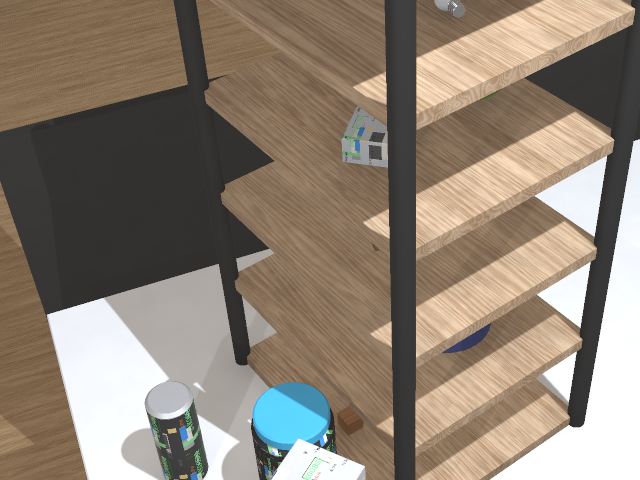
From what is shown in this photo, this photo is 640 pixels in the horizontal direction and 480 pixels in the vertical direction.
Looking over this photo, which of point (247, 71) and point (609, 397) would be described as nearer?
point (247, 71)

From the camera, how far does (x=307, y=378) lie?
4.202 feet

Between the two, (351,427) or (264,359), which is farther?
(264,359)

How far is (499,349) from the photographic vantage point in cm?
111.9

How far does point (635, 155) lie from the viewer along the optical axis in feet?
5.25

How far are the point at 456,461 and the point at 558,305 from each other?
303 millimetres

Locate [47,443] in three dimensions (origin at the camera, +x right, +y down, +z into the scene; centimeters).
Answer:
(-56.2, 42.0, 211.4)

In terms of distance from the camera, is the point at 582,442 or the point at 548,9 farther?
the point at 582,442

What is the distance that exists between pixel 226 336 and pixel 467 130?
52.8 centimetres

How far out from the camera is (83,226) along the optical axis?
1.54 metres

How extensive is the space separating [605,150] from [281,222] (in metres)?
0.34

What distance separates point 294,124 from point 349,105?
0.06m

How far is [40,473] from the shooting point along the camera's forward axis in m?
2.06

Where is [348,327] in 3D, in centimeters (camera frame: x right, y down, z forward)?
(3.2, 9.9, 115.7)

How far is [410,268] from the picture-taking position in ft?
2.76

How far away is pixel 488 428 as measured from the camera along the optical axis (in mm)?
1206

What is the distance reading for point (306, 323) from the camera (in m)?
1.17

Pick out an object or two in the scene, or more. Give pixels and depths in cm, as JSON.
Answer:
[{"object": "cube", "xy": [349, 421], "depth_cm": 119.8}]
